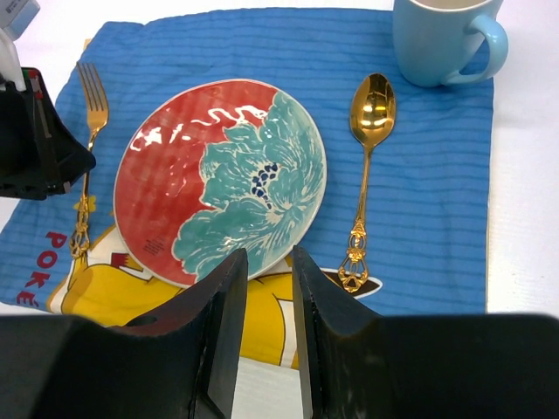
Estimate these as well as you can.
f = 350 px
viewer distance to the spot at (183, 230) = 13.1 in
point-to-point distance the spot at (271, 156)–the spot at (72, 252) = 9.2 in
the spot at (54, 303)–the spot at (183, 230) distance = 5.8 in
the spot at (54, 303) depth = 13.2 in
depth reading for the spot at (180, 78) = 15.5 in
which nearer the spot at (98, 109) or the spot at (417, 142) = the spot at (417, 142)
